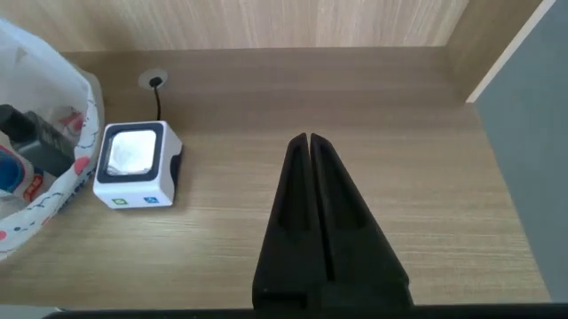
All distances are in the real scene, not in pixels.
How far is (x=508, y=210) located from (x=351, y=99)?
0.283 metres

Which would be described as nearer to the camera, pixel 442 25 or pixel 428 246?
pixel 428 246

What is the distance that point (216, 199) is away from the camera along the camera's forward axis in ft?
1.351

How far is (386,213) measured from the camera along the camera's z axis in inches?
15.88

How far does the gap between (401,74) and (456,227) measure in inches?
11.08

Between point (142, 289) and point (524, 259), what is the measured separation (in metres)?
0.491

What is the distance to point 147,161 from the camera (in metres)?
0.392

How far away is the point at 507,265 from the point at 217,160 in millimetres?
419

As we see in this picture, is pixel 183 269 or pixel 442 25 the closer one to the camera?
pixel 183 269

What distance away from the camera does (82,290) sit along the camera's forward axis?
359 millimetres

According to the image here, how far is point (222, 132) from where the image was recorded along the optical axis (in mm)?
470

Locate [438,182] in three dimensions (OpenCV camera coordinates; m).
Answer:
(0.230, 0.038, 0.425)

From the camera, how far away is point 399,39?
0.558 metres

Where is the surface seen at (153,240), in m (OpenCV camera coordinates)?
(-0.173, 0.111, 0.384)

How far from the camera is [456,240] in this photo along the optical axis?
38.7 centimetres

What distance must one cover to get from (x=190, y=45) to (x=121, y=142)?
272mm

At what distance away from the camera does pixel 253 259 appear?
0.371 meters

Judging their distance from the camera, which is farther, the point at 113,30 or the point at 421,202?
the point at 113,30

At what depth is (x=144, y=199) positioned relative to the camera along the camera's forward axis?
396mm

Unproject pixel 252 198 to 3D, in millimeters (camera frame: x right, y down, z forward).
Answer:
(-43, 58, 412)

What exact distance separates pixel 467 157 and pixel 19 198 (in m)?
0.651
